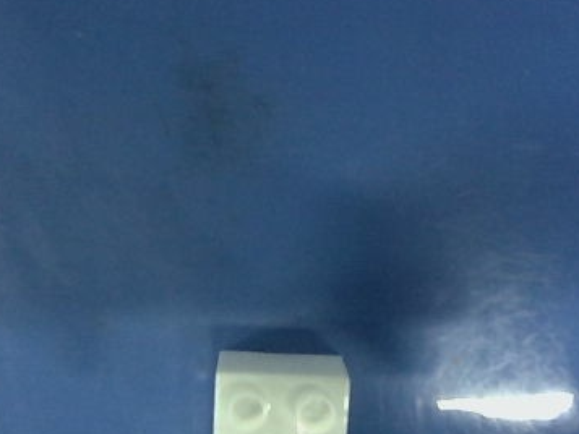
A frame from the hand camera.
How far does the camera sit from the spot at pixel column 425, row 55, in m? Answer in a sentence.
The spot at pixel column 425, row 55 lies at roughly 0.190 m from the camera.
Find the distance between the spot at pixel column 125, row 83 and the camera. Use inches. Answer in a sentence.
The spot at pixel column 125, row 83 is at a depth of 7.4 in.
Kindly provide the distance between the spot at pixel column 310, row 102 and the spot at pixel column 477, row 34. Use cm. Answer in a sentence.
The actual distance between the spot at pixel column 310, row 102 and the spot at pixel column 477, row 34 is close to 4.5 cm.
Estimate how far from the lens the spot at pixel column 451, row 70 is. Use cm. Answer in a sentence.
From the viewpoint of this photo, the spot at pixel column 451, row 70 is 19.0 cm away.
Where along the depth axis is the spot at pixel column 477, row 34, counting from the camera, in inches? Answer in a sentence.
The spot at pixel column 477, row 34 is at a depth of 7.5 in.
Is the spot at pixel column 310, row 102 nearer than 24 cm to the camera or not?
Yes
